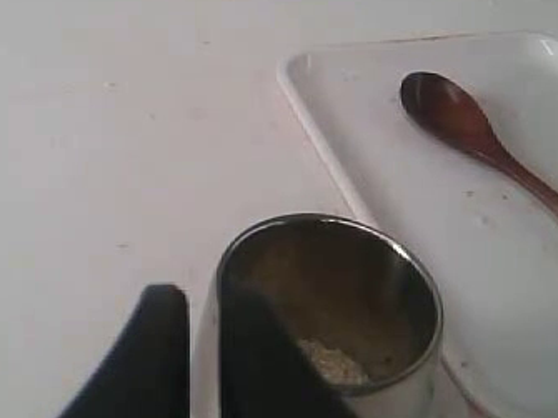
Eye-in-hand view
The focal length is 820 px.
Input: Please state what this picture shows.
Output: The picture shows a metallic cup with some grainy material inside, beside a white tray holding a brown spoon, with dark gripper fingers in the foreground.
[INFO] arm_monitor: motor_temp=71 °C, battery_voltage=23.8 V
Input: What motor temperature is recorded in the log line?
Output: 71 °C
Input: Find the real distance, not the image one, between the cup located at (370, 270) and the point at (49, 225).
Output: 7.0 in
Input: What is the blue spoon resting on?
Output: The spoon is brown, not blue; it rests on a white tray.
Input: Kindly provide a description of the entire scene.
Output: A round, open metallic container stands on a pale surface and holds a small amount of light, grainy material. To its right is a white tray with a raised rim, on which a reddish-brown spoon lies. Dark, blurred gripper fingers are visible at the bottom of the view, with one overlapping the container.
